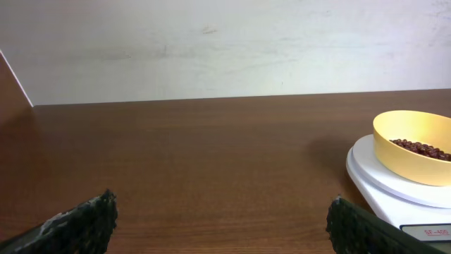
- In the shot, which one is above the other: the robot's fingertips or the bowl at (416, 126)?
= the bowl at (416, 126)
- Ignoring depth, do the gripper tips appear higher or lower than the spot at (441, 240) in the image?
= higher
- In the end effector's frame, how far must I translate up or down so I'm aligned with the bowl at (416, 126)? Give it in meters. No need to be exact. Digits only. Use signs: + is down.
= 0.07
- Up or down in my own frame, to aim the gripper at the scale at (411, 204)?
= down
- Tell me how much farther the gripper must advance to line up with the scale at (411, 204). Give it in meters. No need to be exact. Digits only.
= 0.13
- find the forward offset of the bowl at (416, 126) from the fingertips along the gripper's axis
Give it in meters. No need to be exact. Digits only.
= 0.23
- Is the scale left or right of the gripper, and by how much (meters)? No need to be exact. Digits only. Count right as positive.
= 0.22
